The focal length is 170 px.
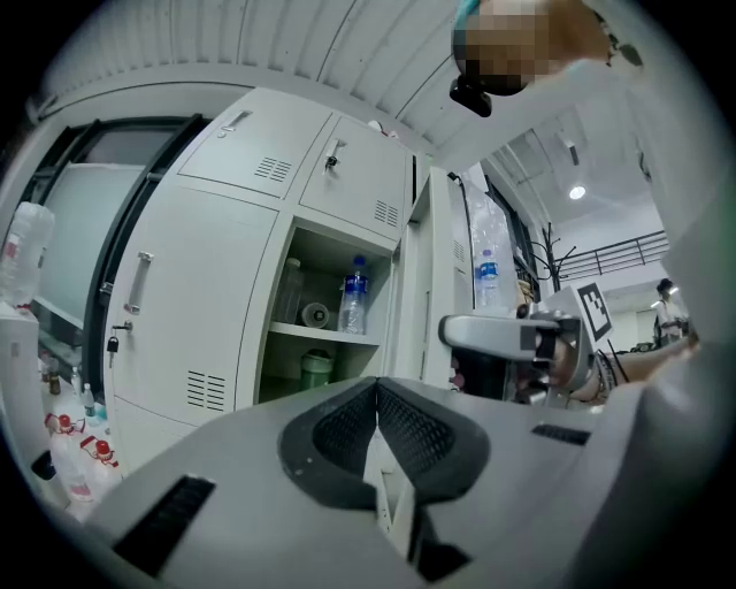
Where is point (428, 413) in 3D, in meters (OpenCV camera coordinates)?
(0.025, 0.052, 0.065)

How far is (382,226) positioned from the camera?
0.408m

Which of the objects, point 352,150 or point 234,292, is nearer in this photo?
point 234,292

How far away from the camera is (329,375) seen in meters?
0.448

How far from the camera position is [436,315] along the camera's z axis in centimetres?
13.3

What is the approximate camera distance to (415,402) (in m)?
0.076

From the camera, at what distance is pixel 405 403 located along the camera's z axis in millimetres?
79

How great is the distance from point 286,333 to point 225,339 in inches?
4.40

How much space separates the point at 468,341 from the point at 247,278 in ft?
1.042

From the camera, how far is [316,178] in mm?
345

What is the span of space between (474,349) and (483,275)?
561 millimetres

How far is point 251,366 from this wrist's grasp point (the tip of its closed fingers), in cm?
24.7

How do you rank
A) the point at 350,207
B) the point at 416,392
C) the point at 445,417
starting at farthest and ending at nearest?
the point at 350,207 → the point at 416,392 → the point at 445,417

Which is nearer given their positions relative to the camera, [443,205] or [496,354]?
[496,354]

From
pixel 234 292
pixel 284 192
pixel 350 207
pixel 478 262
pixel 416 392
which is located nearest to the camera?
pixel 416 392

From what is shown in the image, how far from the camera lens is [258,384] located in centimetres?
25.1

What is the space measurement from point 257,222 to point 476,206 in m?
0.851

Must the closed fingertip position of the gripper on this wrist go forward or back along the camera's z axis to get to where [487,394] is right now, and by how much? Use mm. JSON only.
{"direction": "forward", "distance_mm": 32}

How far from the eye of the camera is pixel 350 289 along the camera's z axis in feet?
1.596

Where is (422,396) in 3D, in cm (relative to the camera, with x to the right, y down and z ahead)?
(2.7, 5.3, 8.0)

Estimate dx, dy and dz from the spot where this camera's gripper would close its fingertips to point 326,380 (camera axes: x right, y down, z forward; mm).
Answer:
(-128, 181, 327)

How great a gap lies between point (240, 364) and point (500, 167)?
5.181 meters

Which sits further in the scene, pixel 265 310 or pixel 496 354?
pixel 265 310

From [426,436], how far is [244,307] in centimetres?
30.0

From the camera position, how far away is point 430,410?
0.220 feet

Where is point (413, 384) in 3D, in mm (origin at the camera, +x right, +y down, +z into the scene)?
(26, 55, 97)

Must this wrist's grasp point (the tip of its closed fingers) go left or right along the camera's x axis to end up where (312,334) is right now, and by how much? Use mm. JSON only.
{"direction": "left", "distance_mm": 127}
